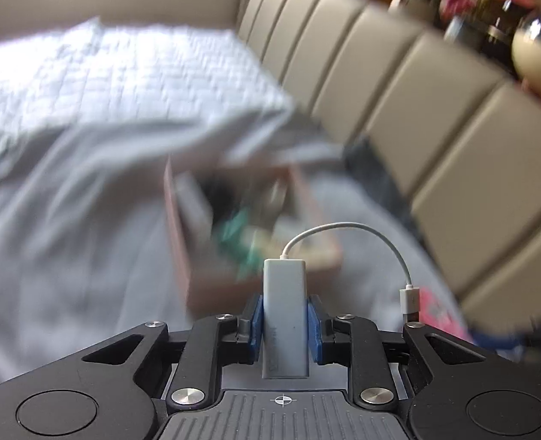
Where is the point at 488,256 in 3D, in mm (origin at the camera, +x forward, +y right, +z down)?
(386, 315, 51)

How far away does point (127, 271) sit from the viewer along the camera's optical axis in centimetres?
37.4

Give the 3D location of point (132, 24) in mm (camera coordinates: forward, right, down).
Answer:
(1666, -905, -1268)

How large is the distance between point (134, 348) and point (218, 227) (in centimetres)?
35.7

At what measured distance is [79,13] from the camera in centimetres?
144.9

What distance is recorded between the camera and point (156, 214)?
44.7 cm

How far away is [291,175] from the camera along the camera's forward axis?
511 millimetres

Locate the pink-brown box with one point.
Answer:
(191, 251)

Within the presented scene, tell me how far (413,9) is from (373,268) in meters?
0.793

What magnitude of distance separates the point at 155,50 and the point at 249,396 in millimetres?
1115

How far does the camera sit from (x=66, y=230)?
372mm

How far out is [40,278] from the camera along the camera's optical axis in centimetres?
32.3

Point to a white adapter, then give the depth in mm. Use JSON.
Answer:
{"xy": [284, 311], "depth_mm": 129}

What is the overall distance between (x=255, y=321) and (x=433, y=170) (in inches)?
18.41

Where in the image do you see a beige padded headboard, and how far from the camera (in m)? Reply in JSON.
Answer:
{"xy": [452, 122], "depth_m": 0.430}

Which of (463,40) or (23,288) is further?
(463,40)

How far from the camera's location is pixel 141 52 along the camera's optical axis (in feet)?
2.919

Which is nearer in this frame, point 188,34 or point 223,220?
point 223,220

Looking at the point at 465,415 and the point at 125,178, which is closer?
the point at 465,415

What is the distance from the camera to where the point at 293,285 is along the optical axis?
0.135 metres
